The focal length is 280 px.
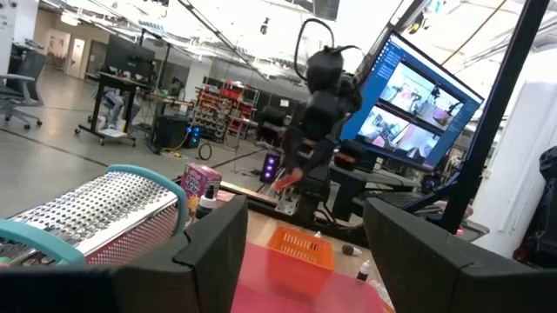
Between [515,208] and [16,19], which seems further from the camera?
[16,19]

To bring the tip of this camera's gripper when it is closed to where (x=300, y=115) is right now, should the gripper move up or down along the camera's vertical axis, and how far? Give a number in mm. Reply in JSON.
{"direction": "up", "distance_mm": 89}

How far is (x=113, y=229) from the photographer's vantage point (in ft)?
1.005

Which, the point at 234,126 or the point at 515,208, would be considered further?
the point at 234,126

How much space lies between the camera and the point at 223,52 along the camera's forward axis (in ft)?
14.409

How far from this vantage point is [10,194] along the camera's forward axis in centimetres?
181.1

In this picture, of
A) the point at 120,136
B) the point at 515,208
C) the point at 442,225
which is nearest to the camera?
the point at 442,225

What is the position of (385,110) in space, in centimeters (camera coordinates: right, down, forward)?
(35.3, -16.3, 94.5)

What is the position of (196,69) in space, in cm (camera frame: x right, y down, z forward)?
(-133.8, -142.8, 444.3)

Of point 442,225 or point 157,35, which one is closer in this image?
point 442,225

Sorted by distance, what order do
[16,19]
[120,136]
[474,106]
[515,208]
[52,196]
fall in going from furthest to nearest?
[16,19] → [120,136] → [515,208] → [52,196] → [474,106]

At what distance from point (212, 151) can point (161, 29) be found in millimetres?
2147

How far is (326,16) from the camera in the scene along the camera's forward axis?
3481mm

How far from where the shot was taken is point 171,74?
14.440ft

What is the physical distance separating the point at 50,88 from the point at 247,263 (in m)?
5.591

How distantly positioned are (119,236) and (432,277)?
0.340 meters

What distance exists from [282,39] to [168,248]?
4.563 meters

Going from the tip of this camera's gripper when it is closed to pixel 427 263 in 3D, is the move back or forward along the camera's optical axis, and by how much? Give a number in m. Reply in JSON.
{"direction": "back", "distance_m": 0.041}

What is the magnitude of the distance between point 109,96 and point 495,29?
4.454 metres

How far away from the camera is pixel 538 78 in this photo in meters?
2.630

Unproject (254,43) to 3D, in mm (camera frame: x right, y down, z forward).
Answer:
(-403, -1780, 4298)

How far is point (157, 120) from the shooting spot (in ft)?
11.334

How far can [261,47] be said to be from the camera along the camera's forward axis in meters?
4.309

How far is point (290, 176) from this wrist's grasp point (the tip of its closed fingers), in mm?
349

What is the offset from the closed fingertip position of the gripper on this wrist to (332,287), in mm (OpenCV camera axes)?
(63, 161, 285)

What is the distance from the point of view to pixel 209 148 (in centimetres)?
388.0

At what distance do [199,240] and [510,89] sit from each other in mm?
728
